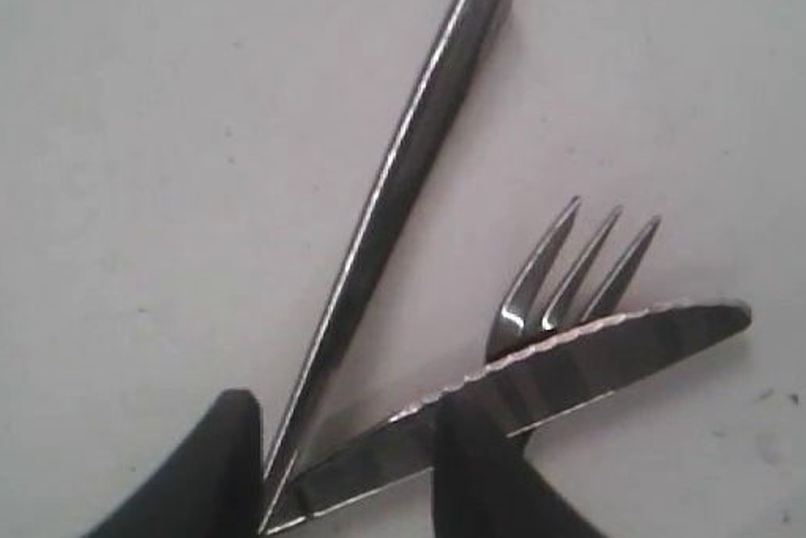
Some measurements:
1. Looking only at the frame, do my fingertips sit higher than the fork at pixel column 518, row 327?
no
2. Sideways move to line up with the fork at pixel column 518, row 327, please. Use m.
0.033 m right
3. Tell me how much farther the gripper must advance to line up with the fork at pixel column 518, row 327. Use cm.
~4.5 cm
